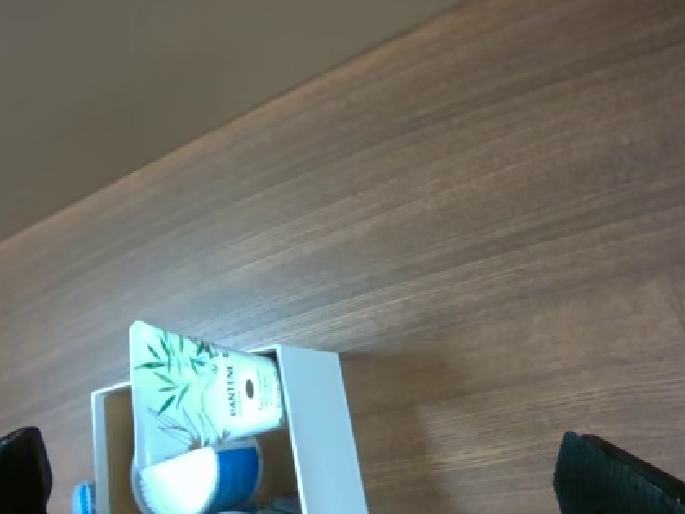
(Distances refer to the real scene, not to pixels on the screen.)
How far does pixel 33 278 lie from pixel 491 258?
0.556 meters

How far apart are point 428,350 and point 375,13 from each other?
0.984 ft

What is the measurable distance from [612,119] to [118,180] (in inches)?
20.45

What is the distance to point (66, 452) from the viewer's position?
0.563 metres

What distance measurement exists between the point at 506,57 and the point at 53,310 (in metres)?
0.566

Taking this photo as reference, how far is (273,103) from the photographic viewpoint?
0.551 m

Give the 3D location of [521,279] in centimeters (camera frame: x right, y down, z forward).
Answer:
(13.7, 1.8, 41.3)

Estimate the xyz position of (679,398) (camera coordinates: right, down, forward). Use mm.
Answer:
(221, 93, 356)

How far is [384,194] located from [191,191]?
223mm

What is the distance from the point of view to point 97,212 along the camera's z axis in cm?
62.7

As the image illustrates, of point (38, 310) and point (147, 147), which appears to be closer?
point (147, 147)

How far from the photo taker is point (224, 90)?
52.4 cm

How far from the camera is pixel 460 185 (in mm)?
449

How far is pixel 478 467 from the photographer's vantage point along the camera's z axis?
1.294ft

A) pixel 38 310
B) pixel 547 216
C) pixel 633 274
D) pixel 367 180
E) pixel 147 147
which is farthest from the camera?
pixel 38 310

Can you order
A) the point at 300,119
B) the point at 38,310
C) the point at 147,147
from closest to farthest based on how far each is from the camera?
the point at 300,119, the point at 147,147, the point at 38,310

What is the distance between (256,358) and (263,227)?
7.53 inches

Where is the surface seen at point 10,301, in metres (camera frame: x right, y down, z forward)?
(-0.428, 0.057, 0.657)

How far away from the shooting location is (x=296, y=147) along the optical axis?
1.727ft

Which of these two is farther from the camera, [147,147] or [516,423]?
[147,147]

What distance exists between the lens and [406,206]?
0.465 metres

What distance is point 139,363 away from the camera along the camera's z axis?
0.276 metres
